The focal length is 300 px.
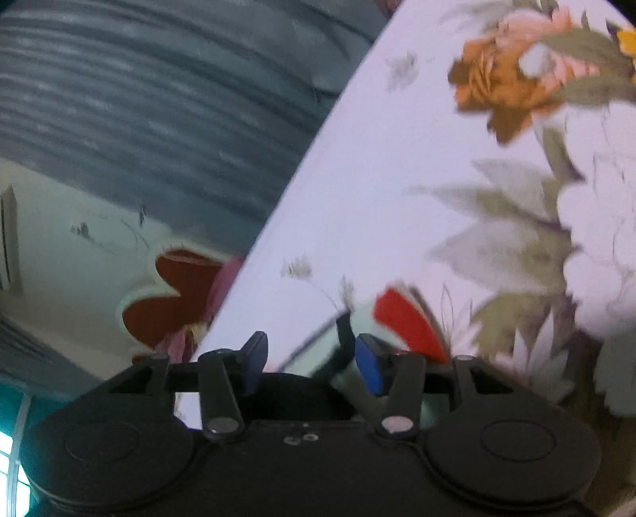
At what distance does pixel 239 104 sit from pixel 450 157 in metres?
1.196

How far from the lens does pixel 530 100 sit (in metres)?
0.110

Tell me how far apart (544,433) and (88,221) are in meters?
1.881

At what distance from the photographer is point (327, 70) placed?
1.014 meters

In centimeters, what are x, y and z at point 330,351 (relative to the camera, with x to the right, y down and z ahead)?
(1.2, 5.4, 20.5)

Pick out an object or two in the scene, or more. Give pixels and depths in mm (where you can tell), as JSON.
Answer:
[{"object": "pink pillow", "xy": [223, 286]}, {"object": "red headboard", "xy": [158, 298], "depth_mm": 1689}, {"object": "floral sheet", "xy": [516, 198], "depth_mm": 116}]

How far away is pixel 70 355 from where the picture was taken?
1.780 meters

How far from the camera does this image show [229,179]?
129.0 centimetres

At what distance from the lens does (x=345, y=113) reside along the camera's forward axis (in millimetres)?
307

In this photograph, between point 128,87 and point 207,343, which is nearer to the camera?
point 207,343

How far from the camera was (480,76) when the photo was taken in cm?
14.4

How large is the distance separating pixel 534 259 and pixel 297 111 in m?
1.256

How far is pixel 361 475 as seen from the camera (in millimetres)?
44

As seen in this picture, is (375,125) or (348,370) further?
(375,125)

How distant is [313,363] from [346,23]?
129.0 cm

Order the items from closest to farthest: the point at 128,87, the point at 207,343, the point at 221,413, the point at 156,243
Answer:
the point at 221,413 < the point at 207,343 < the point at 128,87 < the point at 156,243

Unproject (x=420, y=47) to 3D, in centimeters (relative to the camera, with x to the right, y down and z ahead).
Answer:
(10.4, -22.1, 21.0)

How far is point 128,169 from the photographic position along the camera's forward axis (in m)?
1.158
